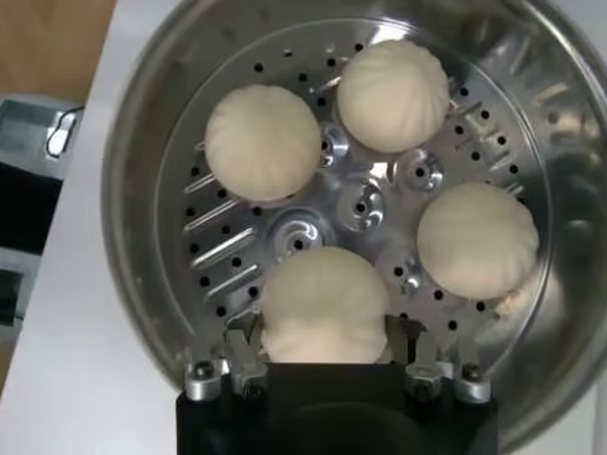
Operator: What is the depth value of the perforated tray at (214, 234)?
Robot: 10.9 inches.
Operator: How far does the camera sit from point (188, 156)?
Robot: 10.9 inches.
Operator: Is point (178, 130) farther from the camera than point (77, 63), or is it the other way around?
Robot: Point (77, 63).
Operator: Please report the distance between the lens and point (345, 78).
Robot: 10.5 inches.
Operator: Work out whether point (493, 83) or point (528, 378) is the more distant one.
Robot: Point (493, 83).
